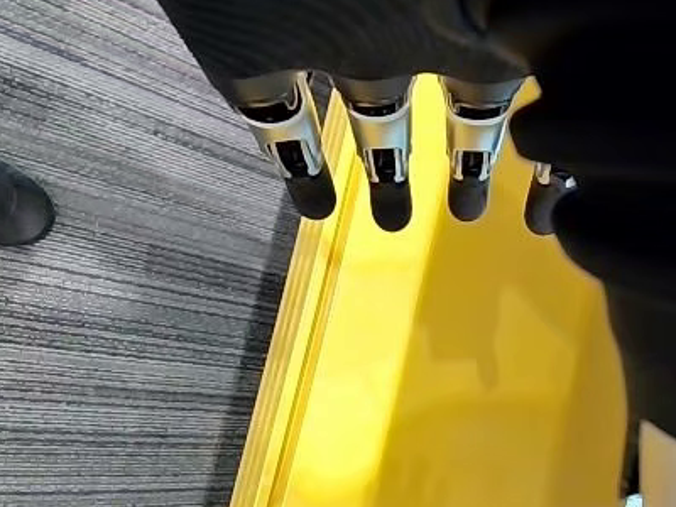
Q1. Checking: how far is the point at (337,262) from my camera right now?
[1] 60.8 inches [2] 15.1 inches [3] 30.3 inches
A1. [2] 15.1 inches

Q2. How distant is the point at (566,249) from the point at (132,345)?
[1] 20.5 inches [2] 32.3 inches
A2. [1] 20.5 inches

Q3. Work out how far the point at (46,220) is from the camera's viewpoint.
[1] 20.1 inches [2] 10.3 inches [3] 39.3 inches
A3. [1] 20.1 inches

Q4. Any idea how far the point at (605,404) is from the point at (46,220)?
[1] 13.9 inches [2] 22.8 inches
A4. [2] 22.8 inches

